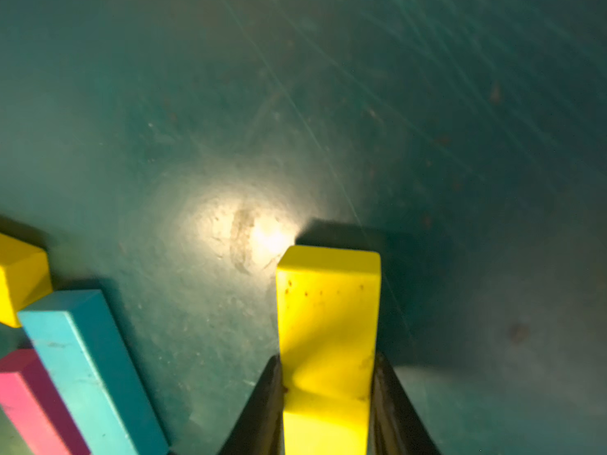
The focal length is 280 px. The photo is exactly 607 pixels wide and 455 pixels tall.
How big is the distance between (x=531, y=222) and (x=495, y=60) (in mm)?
40

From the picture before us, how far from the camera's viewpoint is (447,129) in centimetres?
6.9

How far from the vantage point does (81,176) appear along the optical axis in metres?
0.108

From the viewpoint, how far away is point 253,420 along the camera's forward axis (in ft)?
0.226

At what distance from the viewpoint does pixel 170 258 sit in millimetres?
110

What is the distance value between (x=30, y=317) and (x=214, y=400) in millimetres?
81

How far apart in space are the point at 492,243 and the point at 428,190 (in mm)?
23

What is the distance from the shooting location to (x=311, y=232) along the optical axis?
89 mm

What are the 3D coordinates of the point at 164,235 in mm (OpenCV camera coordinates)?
(-51, 3, 107)

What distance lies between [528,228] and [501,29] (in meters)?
0.047

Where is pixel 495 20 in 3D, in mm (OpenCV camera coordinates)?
(45, -45, 60)

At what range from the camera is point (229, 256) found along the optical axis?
0.334 feet

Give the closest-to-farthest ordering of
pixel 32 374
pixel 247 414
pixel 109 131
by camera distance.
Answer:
1. pixel 247 414
2. pixel 109 131
3. pixel 32 374

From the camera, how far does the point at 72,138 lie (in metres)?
0.104

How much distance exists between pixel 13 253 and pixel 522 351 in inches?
7.49

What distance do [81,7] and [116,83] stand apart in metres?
0.021

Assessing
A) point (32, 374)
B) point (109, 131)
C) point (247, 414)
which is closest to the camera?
point (247, 414)

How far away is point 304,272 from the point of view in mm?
75

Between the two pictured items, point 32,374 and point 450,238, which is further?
point 32,374

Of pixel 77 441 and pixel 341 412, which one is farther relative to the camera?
pixel 77 441

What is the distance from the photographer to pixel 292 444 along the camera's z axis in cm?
9.6

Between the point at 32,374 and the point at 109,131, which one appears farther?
the point at 32,374

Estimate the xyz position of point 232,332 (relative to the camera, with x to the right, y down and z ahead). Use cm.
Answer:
(-2.8, 3.9, 11.3)
